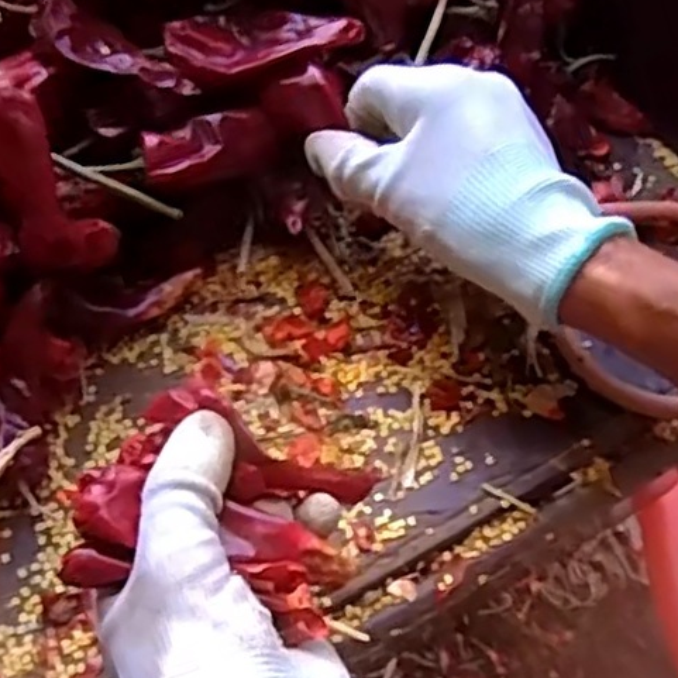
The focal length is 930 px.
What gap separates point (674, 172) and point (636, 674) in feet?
1.49

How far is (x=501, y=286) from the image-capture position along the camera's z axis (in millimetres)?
356

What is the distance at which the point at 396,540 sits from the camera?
1.228ft

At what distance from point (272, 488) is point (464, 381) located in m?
0.14

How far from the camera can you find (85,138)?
40.3 centimetres

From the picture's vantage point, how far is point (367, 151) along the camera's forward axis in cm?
38.2

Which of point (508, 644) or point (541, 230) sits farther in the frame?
point (508, 644)

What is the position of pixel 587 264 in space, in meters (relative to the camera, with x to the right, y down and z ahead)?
(0.090, -0.027, 0.338)

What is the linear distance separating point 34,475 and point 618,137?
0.34 metres

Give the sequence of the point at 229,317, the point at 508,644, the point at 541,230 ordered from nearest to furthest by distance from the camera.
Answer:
1. the point at 541,230
2. the point at 229,317
3. the point at 508,644

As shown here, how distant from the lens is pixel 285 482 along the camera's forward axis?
30.5 cm

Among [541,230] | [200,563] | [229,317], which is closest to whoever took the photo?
[200,563]

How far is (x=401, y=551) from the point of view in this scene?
0.37 meters

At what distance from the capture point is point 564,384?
41.6 centimetres

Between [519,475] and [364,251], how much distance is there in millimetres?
135

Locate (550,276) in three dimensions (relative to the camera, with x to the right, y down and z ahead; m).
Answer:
(0.077, -0.022, 0.339)

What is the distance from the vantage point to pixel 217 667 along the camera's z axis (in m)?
0.25

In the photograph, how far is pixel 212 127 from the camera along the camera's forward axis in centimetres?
40.8

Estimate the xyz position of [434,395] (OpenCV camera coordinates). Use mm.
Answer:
(42, 25, 410)

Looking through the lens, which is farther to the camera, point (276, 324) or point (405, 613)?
point (276, 324)

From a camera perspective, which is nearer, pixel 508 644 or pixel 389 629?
pixel 389 629

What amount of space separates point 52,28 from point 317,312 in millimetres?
168
